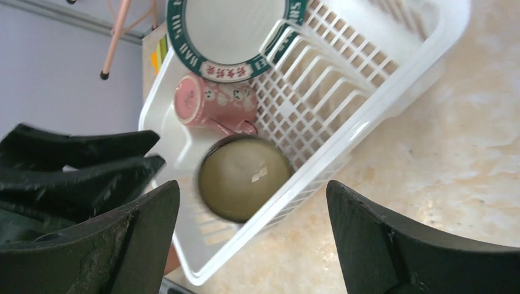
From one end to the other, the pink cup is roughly 14 centimeters.
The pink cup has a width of 7 centimeters.
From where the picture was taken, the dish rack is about 35 centimeters away.
